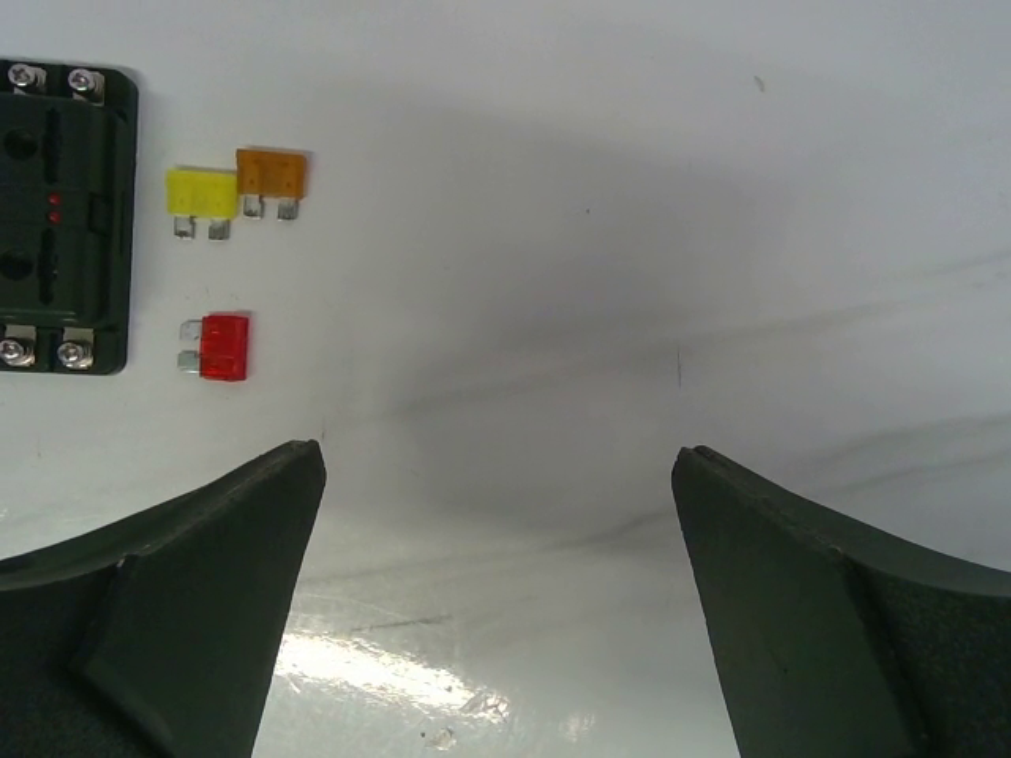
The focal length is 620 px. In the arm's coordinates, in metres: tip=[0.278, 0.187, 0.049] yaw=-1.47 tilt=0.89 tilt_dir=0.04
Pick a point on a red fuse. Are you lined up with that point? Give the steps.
Red fuse: at (218, 359)
Going straight down, the gripper lands at: (482, 444)
Gap right in the picture ≈ -0.076 m
Gap up in the picture ≈ 0.026 m
Picture right, in the arm's axes = (cos(yaw), sin(yaw)) = (cos(-1.47), sin(-1.47)) = (0.101, -0.995)
Picture up, in the arm's axes = (-sin(yaw), cos(yaw)) = (0.995, 0.101)
Move = gap right × picture right + gap up × picture up = -0.076 × (0.101, -0.995) + 0.026 × (0.995, 0.101) = (0.018, 0.078) m
Goal = tip + move = (0.278, 0.187) + (0.018, 0.078) = (0.296, 0.265) m
Length of the move = √(0.018² + 0.078²) = 0.080 m
Lined up (within 0.02 m)? 0.080 ≥ 0.02, so no
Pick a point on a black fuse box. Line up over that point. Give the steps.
Black fuse box: at (68, 117)
Going straight down, the gripper lands at: (482, 444)
Gap right in the picture ≈ -0.106 m
Gap up in the picture ≈ 0.086 m
Picture right, in the arm's axes = (cos(yaw), sin(yaw)) = (cos(-1.47), sin(-1.47)) = (0.101, -0.995)
Picture up, in the arm's axes = (-sin(yaw), cos(yaw)) = (0.995, 0.101)
Move = gap right × picture right + gap up × picture up = -0.106 × (0.101, -0.995) + 0.086 × (0.995, 0.101) = (0.075, 0.114) m
Goal = tip + move = (0.278, 0.187) + (0.075, 0.114) = (0.353, 0.301) m
Length of the move = √(0.075² + 0.114²) = 0.136 m
Lined up to begin with (within 0.02 m)? 0.136 ≥ 0.02, so no
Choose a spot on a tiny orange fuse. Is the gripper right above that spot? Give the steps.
Tiny orange fuse: at (269, 172)
Going straight down, the gripper lands at: (482, 444)
Gap right in the picture ≈ -0.061 m
Gap up in the picture ≈ 0.080 m
Picture right, in the arm's axes = (cos(yaw), sin(yaw)) = (cos(-1.47), sin(-1.47)) = (0.101, -0.995)
Picture up, in the arm's axes = (-sin(yaw), cos(yaw)) = (0.995, 0.101)
Move = gap right × picture right + gap up × picture up = -0.061 × (0.101, -0.995) + 0.080 × (0.995, 0.101) = (0.073, 0.069) m
Goal = tip + move = (0.278, 0.187) + (0.073, 0.069) = (0.351, 0.256) m
Length of the move = √(0.073² + 0.069²) = 0.100 m
Lined up (within 0.02 m)? 0.100 ≥ 0.02, so no
